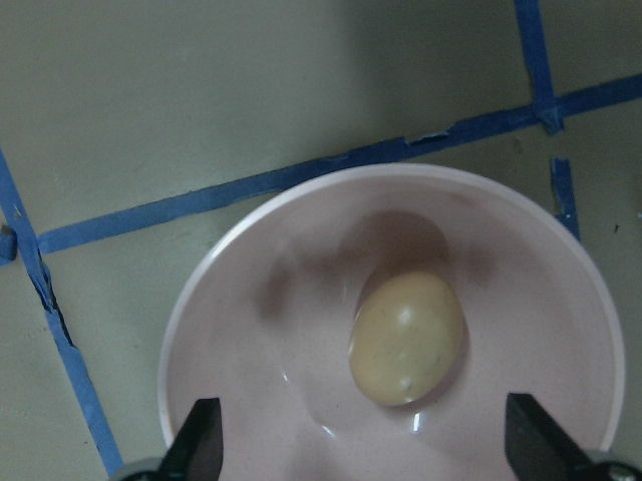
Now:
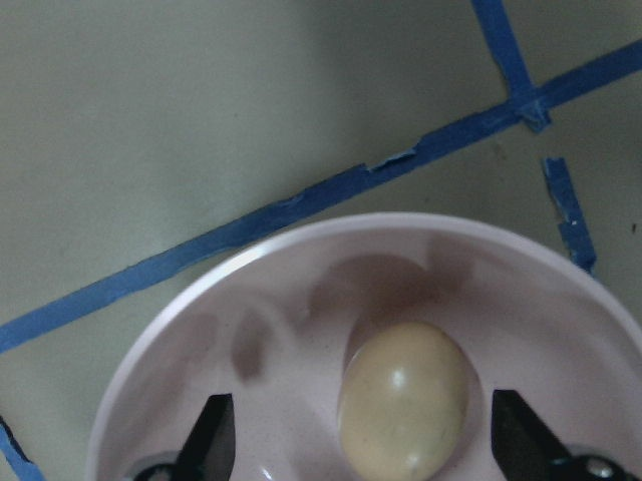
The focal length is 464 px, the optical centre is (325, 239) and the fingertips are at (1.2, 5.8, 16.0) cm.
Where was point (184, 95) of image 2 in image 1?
[263, 53]
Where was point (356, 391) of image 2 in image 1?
[370, 318]
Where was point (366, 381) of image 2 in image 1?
[381, 310]
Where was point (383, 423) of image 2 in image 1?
[391, 345]
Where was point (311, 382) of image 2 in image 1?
[329, 313]
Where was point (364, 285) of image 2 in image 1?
[386, 238]
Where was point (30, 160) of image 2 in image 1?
[123, 86]
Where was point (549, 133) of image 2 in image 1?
[560, 137]
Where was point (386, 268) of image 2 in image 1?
[407, 224]
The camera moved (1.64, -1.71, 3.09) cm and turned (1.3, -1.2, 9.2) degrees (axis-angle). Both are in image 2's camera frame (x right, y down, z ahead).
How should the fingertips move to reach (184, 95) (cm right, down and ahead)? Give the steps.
In image 1: (263, 53)
Lens distortion: small
Without the rotation = (263, 53) rotated by (-1.3, 1.2, -9.2) degrees = (246, 77)
Disparity in x = 246 - 184 = 62 px
Pixels from centre = 246 - 325 = -79 px
Depth = (focal length * move right - pixels from centre * move ahead) / disparity = (464 * 1.64 - (-79) * 3.09) / 62 = (760.96 - (-244.11)) / 62 = 1005.07 / 62 = 16.2 cm
Right of the camera = (x - centre x) * depth / focal length = (184 - 325) * 16.2 / 464 = -4.9 cm
Down from the camera = (y - centre y) * depth / focal length = (95 - 239) * 16.2 / 464 = -5.0 cm
From the fingertips = (right, down, depth) - fingertips = (-4.9, -5.0, 16.2) - (1.2, 5.8, 16.0) = (-6.1, -10.8, 0.2) cm
Is that point where the fingertips would close? no
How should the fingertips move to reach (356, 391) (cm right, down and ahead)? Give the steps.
In image 1: (370, 318)
Lens distortion: small
Without the rotation = (370, 318) rotated by (-1.3, 1.2, -9.2) degrees = (393, 320)
Disparity in y = 320 - 391 = -71 px
Pixels from centre = 320 - 239 = 81 px
Depth = (focal length * move down - pixels from centre * move ahead) / disparity = (464 * (-1.71) - 81 * 3.09) / (-71) = (-793.44 - 250.29) / (-71) = -1043.73 / (-71) = 14.7 cm
Right of the camera = (x - centre x) * depth / focal length = (356 - 325) * 14.7 / 464 = 1.0 cm
Down from the camera = (y - centre y) * depth / focal length = (391 - 239) * 14.7 / 464 = 4.8 cm
From the fingertips = (right, down, depth) - fingertips = (1.0, 4.8, 14.7) - (1.2, 5.8, 16.0) = (-0.2, -1.0, -1.3) cm
Is that point where the fingertips would close? maybe
